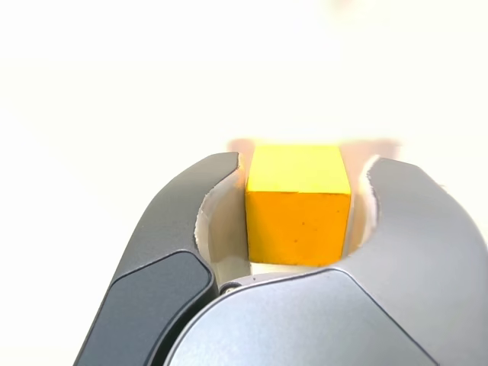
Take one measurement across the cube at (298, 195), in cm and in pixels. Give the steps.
Real size ≈ 5.2 cm
Opposite edges: (297, 264), (299, 144)
Size in pixels = √((299 - 297)² + (264 - 144)²) = 120 px
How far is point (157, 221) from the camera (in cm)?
8.3
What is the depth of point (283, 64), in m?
0.123
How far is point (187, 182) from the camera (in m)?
0.096
